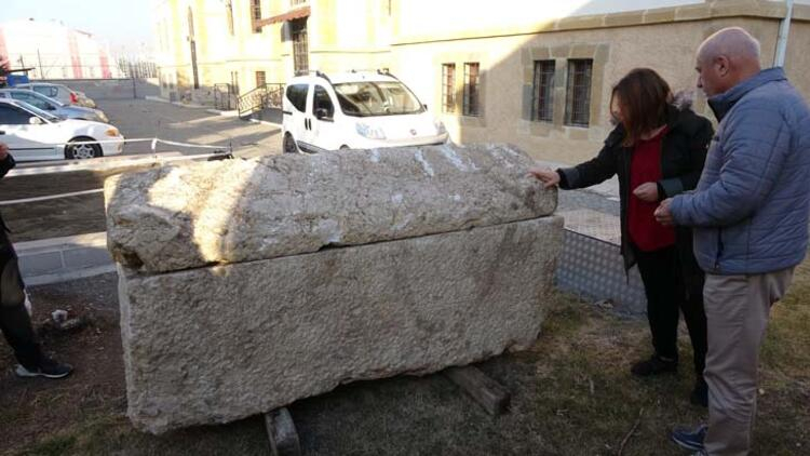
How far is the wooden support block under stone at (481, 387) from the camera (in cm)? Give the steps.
Opposite edges: (453, 367), (505, 412)
Real size ≈ 33.8 cm
Size in the image = √((505 - 453)² + (412 - 367)²) = 69 px
Focal length ≈ 560 px
Distance from the camera = focal length × real size / size in the image = 560 × 33.8 / 69 = 274.3 cm
